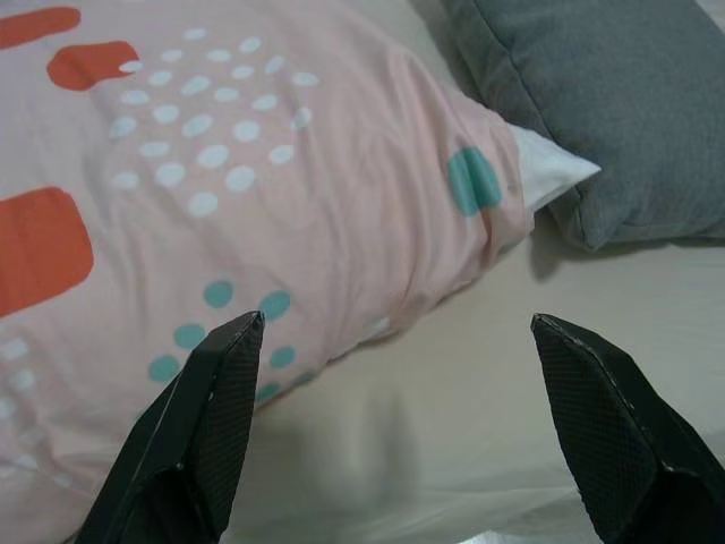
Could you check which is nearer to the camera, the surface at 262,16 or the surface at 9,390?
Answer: surface at 9,390
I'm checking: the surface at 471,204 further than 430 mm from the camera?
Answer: No
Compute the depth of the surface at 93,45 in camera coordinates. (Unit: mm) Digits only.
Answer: 275
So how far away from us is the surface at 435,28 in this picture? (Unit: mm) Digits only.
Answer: 548
